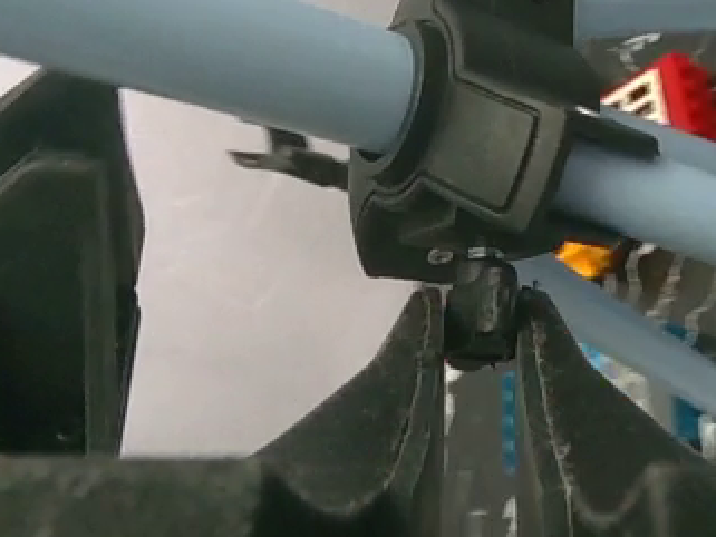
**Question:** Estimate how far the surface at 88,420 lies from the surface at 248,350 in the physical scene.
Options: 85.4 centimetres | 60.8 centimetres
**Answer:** 60.8 centimetres

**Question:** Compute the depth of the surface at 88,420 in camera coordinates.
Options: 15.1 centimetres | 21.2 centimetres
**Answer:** 21.2 centimetres

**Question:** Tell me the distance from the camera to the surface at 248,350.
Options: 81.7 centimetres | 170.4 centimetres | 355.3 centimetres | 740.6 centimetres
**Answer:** 81.7 centimetres

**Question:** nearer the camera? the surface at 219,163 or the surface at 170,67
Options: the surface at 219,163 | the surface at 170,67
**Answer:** the surface at 170,67

